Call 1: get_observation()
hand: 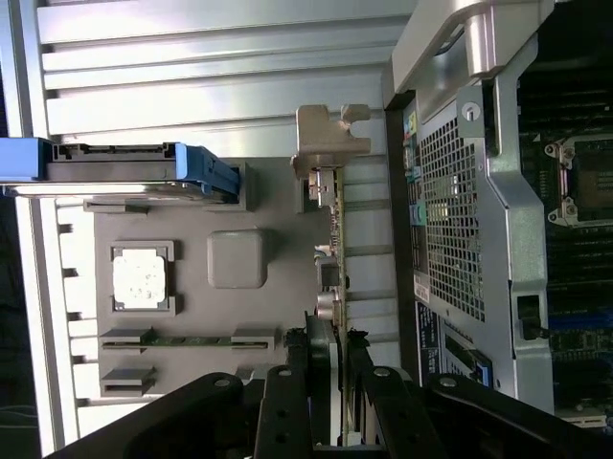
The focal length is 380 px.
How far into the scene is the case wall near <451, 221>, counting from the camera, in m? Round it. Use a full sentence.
The distance from the camera to the case wall near <451, 221> is 0.22 m.
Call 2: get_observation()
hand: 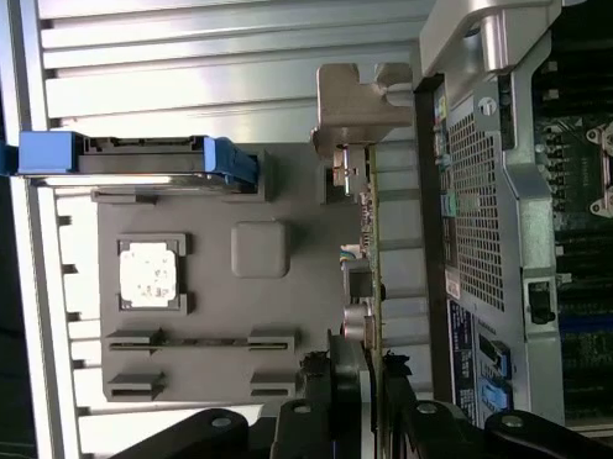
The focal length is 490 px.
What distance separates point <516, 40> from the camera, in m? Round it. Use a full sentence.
Relative to the camera, point <516, 40> sits at a depth of 0.22 m.
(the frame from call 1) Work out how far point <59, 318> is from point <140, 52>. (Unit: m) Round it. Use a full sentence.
The distance separating point <59, 318> and point <140, 52> is roughly 0.25 m.
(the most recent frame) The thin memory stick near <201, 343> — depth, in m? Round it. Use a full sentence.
The distance from the camera to the thin memory stick near <201, 343> is 0.38 m.
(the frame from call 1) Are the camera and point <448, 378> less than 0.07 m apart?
No
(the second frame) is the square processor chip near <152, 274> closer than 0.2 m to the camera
No
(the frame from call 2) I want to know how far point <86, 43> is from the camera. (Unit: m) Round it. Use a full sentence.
Along the camera's viewing axis, point <86, 43> is 0.40 m out.
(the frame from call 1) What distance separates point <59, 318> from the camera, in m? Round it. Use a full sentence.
The image puts point <59, 318> at a depth of 0.34 m.
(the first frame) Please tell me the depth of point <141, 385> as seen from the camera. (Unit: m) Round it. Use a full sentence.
The range from the camera to point <141, 385> is 0.31 m.
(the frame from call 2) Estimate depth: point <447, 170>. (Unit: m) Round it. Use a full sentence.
From the lens, point <447, 170> is about 0.34 m away.
